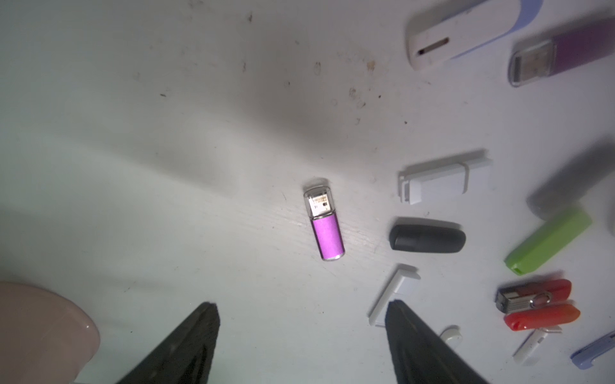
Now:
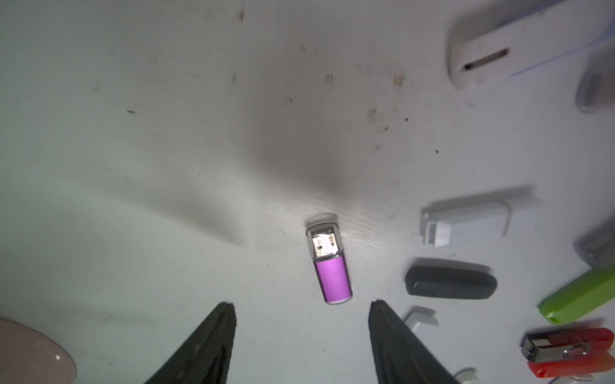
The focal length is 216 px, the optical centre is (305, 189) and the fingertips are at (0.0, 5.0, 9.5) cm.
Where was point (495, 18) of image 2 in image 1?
[438, 16]
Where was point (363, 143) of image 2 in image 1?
[346, 117]
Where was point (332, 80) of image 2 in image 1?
[320, 66]
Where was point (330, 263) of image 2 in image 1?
[325, 221]
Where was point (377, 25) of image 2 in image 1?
[351, 24]
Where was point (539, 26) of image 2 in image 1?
[468, 20]
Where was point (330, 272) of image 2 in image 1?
[325, 232]
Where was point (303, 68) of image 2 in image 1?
[297, 57]
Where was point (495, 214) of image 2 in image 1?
[455, 172]
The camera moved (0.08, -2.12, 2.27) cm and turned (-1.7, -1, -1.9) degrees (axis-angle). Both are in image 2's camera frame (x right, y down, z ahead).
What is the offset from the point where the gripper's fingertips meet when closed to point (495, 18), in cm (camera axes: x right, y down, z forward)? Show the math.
Match in image 1: (438, 16)
Lens distortion: small
Corrected for the turn = (438, 16) rotated by (1.7, 1, 1.9) degrees = (453, 8)
Disparity in x = 453 - 495 = -42 px
Pixels from centre = 453 - 305 = 148 px
Depth = (focal length * move right - pixels from centre * move ahead) / disparity = (216 * 0.08 - 148 * 2.27) / (-42) = (17.28 - 335.96) / (-42) = -318.68 / (-42) = 7.6 cm
Right of the camera ≈ 6.7 cm
Down from the camera ≈ -5.7 cm
From the fingertips = (right, down, depth) - fingertips = (6.7, -5.7, 7.6) - (0.0, 5.0, 9.5) = (6.7, -10.7, -1.9) cm
Between the fingers? no
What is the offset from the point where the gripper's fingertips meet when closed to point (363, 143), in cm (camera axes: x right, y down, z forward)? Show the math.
Match in image 1: (346, 117)
Lens distortion: small, but non-square pixels can throw off triangulation
Estimated depth ≈ 9.4 cm
Right of the camera = (x - centre x) * depth / focal length = (363 - 305) * 9.4 / 216 = 2.5 cm
Down from the camera = (y - centre y) * depth / focal length = (143 - 189) * 9.4 / 216 = -2.0 cm
From the fingertips = (right, down, depth) - fingertips = (2.5, -2.0, 9.4) - (0.0, 5.0, 9.5) = (2.5, -7.0, -0.1) cm
Between the fingers? no
